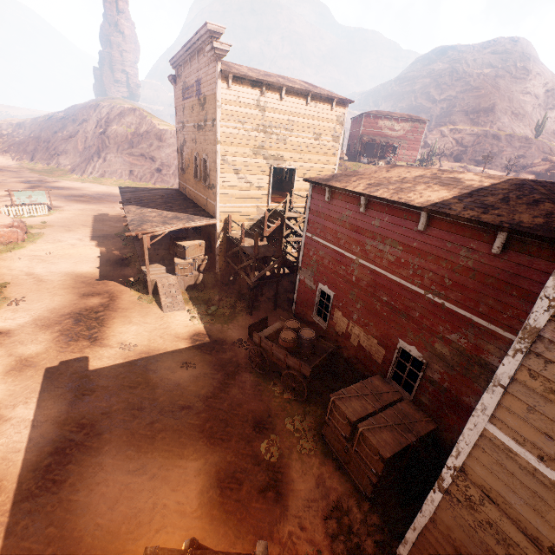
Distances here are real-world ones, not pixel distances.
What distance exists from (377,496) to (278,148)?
1573cm

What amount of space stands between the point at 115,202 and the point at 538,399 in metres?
41.5

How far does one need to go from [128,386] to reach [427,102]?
8370cm

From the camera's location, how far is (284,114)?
15031 mm

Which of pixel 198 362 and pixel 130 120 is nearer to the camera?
pixel 198 362

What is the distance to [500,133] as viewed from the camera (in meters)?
51.3

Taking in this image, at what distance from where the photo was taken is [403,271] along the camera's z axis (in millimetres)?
7875

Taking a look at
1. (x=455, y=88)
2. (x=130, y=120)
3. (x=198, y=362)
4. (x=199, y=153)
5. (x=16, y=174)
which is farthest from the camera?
(x=455, y=88)

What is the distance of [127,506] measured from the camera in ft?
21.9

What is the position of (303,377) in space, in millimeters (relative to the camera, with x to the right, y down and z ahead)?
(896, 3508, 9719)

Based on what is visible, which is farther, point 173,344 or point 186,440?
point 173,344

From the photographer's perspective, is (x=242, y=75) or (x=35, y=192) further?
(x=35, y=192)

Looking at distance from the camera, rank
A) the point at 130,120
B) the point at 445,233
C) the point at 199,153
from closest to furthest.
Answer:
the point at 445,233 < the point at 199,153 < the point at 130,120

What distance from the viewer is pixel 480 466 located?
3.88 m

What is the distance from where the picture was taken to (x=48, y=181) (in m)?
43.7

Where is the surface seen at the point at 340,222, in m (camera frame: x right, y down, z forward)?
(2.23, -1.95, 9.85)

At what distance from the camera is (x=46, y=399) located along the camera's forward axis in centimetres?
906

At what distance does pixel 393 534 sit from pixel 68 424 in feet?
30.8

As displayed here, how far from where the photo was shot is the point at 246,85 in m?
13.6

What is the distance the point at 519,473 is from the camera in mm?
3467

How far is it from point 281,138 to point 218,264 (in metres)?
8.08

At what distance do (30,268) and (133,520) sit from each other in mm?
17117

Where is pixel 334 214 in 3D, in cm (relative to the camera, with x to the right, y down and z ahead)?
(206, -228, 1007)
